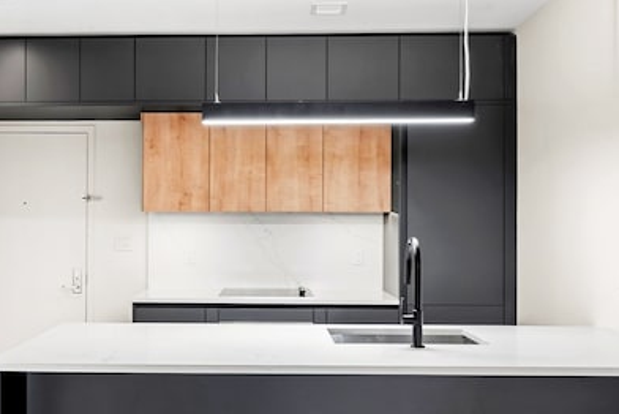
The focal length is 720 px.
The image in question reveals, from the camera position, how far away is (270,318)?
4.30 m

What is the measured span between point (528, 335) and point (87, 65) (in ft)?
9.78

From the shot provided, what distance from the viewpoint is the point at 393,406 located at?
2631 millimetres

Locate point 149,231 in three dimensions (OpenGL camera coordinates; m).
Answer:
(-1.12, -0.17, -4.98)

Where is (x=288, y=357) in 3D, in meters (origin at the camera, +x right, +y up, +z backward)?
(-0.07, -0.51, -2.43)

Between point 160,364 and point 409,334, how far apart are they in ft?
3.84

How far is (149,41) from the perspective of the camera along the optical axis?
4401 millimetres

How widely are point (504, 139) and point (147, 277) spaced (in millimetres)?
2515

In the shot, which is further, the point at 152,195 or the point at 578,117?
the point at 152,195

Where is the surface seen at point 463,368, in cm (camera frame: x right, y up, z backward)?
(49, -52, -236)

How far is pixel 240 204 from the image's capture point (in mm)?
4643

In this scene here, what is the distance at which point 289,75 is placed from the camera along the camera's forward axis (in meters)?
4.43

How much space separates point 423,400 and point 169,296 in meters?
2.28

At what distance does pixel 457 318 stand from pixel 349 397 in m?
1.95

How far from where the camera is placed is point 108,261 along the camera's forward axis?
16.4 feet

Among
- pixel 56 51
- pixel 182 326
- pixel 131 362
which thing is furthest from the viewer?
pixel 56 51

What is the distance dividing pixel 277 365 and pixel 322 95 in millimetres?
2424

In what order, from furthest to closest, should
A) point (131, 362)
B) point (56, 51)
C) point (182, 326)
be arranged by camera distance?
point (56, 51) > point (182, 326) > point (131, 362)

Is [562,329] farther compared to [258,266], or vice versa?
[258,266]

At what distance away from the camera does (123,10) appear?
12.8 feet

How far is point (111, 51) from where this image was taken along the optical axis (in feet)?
14.4

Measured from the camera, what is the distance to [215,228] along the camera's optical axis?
500cm
